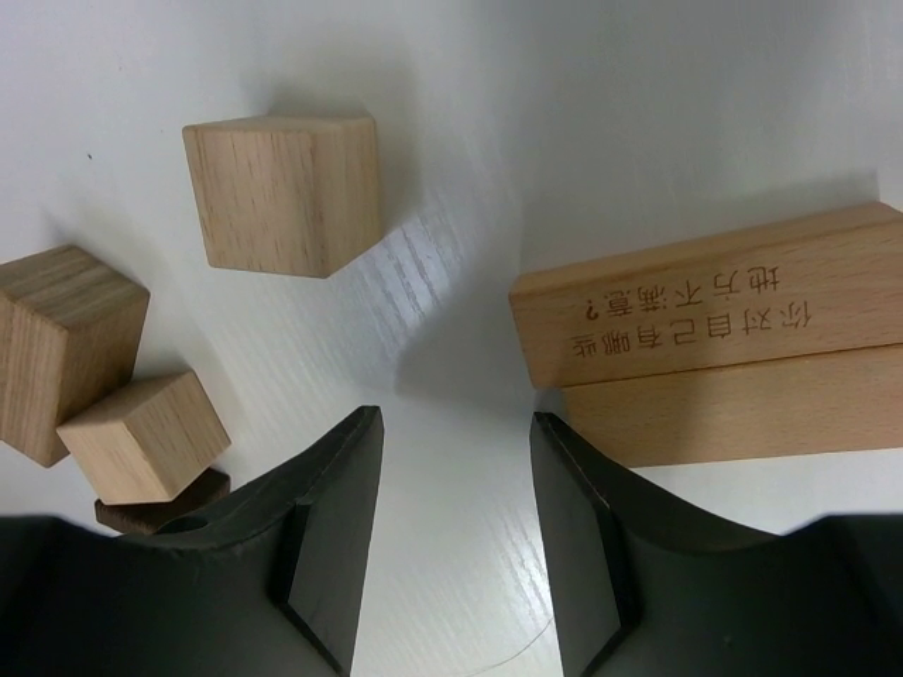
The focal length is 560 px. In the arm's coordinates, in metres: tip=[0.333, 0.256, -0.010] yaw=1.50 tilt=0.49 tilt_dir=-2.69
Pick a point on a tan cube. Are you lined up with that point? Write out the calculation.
Tan cube: pixel (146, 440)
Spot straight below the gripper: (459, 410)
Offset right in the image ≈ -0.087 m
Offset up in the image ≈ -0.009 m
Image right, in the arm's axes = (cos(yaw), sin(yaw)) = (cos(1.50), sin(1.50)) = (0.071, 0.997)
Image up, in the arm's axes = (-sin(yaw), cos(yaw)) = (-0.997, 0.071)
Move = offset right * image right + offset up * image up = -0.087 * (0.071, 0.997) + (-0.009) * (-0.997, 0.071) = (0.003, -0.087) m
Goal = tip + move = (0.333, 0.256) + (0.003, -0.087) = (0.336, 0.169) m
Distance to move = sqrt(0.003^2 + (-0.087)^2) = 0.087 m
Lined up (within 0.02 m)? 0.087 >= 0.02, so no
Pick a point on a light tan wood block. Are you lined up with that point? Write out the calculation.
Light tan wood block: pixel (287, 186)
Spot straight below the gripper: (459, 410)
Offset right in the image ≈ -0.026 m
Offset up in the image ≈ 0.065 m
Image right, in the arm's axes = (cos(yaw), sin(yaw)) = (cos(1.50), sin(1.50)) = (0.071, 0.997)
Image up, in the arm's axes = (-sin(yaw), cos(yaw)) = (-0.997, 0.071)
Move = offset right * image right + offset up * image up = -0.026 * (0.071, 0.997) + 0.065 * (-0.997, 0.071) = (-0.067, -0.021) m
Goal = tip + move = (0.333, 0.256) + (-0.067, -0.021) = (0.266, 0.235) m
Distance to move = sqrt((-0.067)^2 + (-0.021)^2) = 0.070 m
Lined up (within 0.02 m)? 0.070 >= 0.02, so no
